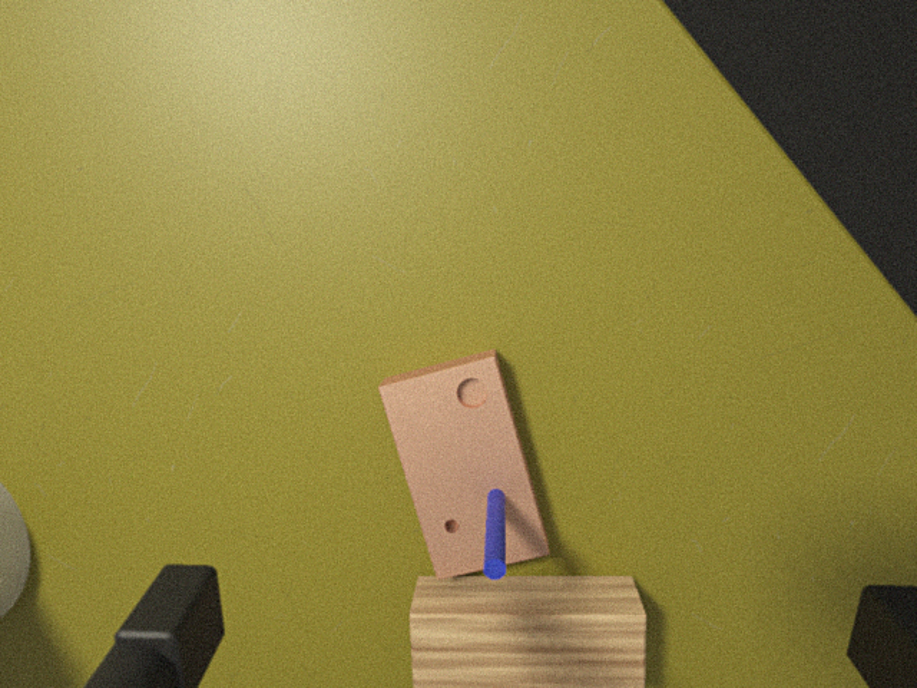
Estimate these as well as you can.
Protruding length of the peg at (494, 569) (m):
0.053
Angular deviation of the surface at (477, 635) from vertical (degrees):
90
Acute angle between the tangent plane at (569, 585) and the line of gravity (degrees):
0
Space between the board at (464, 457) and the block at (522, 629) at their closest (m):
0.006
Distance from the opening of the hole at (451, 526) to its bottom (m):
0.006
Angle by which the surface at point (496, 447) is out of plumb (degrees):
90
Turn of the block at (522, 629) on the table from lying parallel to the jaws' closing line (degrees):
3
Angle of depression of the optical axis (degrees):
79
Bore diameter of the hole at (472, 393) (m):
0.011
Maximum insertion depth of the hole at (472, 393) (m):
0.004
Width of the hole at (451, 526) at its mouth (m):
0.006
